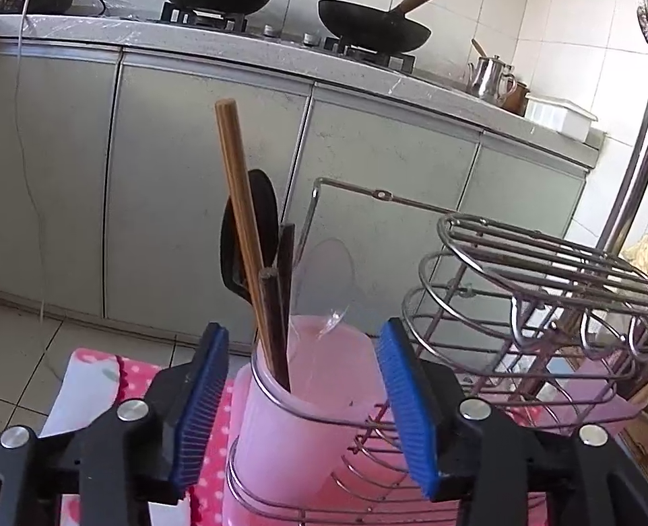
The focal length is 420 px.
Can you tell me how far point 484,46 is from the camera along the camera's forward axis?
1274 mm

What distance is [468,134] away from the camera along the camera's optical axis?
0.851 m

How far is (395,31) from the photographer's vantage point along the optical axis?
0.884 m

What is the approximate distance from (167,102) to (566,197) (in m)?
1.000

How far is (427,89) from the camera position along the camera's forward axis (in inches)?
30.70

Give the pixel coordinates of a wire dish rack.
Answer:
[537,280]

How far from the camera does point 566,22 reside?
1.008 m

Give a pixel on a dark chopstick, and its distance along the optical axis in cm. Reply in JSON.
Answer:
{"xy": [275, 313], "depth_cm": 15.0}

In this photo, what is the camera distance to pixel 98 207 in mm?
811

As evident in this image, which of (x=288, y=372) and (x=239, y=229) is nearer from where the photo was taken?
(x=239, y=229)

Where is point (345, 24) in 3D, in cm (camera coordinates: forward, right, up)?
(91.0, 6.1, 59.0)

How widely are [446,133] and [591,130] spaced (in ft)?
1.457

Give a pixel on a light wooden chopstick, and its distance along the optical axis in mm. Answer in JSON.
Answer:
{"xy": [239, 212], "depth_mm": 135}

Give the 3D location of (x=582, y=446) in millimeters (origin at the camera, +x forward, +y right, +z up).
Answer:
(64, 51, -37)

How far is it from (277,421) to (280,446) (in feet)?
0.067

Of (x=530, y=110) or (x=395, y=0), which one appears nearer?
(x=530, y=110)

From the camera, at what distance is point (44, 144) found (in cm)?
72.0

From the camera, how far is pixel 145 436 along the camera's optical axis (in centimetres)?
7.3

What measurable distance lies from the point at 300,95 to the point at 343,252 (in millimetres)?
358

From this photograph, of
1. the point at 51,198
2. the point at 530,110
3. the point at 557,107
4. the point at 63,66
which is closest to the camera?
the point at 63,66
